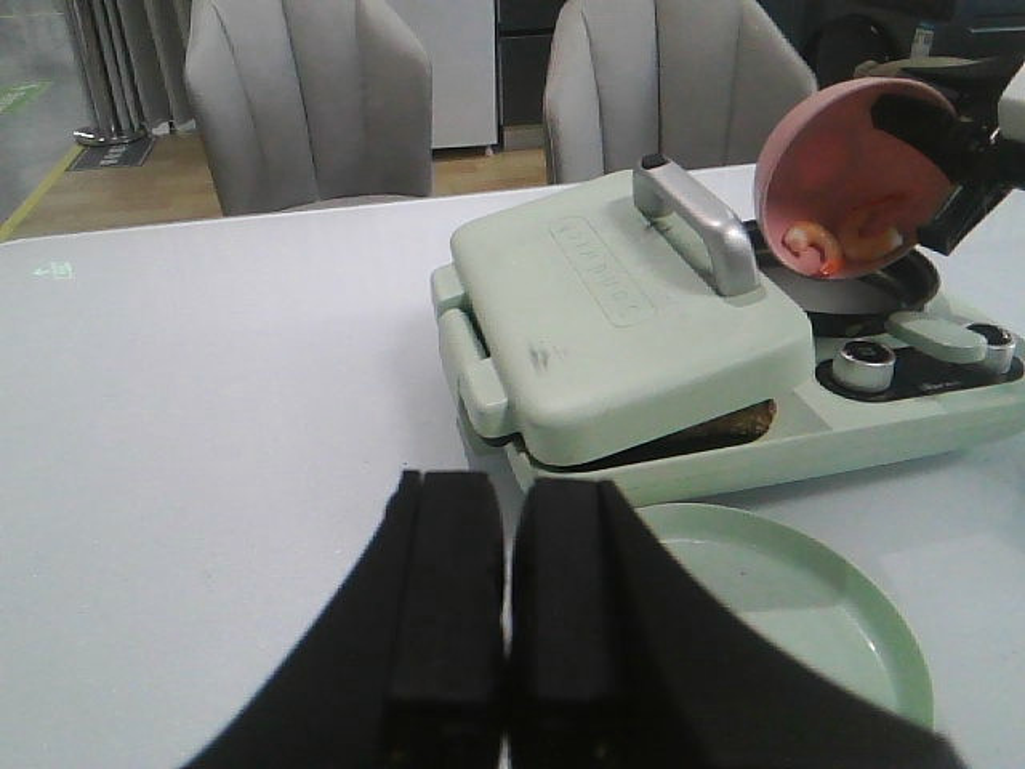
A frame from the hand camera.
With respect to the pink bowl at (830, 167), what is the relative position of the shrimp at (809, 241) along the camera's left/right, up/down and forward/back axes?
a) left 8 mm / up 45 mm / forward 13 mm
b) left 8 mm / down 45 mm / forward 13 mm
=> b)
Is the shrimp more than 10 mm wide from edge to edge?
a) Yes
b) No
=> a)
